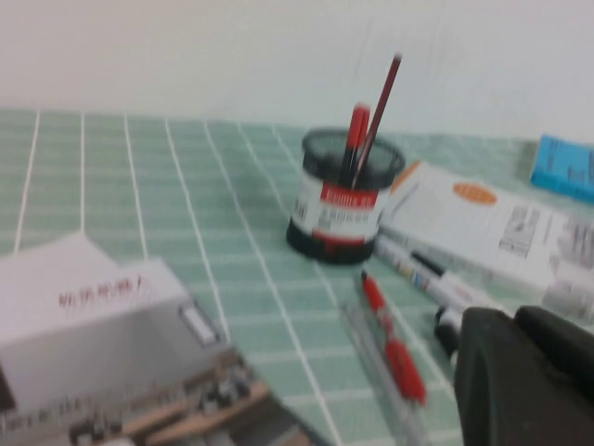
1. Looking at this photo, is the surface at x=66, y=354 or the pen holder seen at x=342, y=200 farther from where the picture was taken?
pen holder seen at x=342, y=200
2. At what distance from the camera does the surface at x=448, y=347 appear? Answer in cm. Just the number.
45.6
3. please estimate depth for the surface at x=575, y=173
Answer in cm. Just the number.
81.6
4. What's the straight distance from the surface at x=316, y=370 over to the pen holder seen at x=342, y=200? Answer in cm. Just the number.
16.1
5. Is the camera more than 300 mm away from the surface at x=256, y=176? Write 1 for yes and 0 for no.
1
